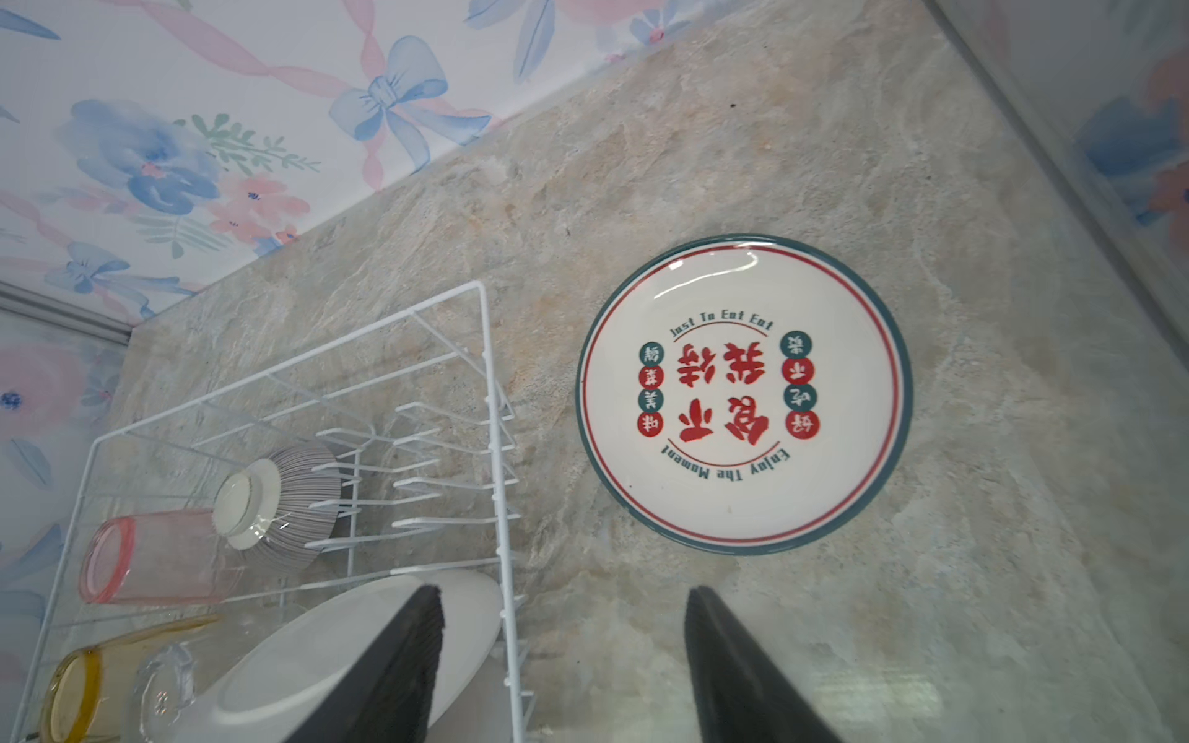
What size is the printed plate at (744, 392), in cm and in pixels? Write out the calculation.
True span ≈ 19.6 cm
Edge pixels: (744, 236), (744, 553)
Apparent span = 553 - 236 = 317 px
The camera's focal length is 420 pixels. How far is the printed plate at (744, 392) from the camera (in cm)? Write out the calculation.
Depth = focal length * true span / apparent span = 420 * 19.6 / 317 = 26.0 cm
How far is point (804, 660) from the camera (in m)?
0.236
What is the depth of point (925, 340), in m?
0.257
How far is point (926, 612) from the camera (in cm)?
22.2
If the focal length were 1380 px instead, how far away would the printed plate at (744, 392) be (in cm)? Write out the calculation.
Depth = focal length * true span / apparent span = 1380 * 19.6 / 317 = 85.3 cm
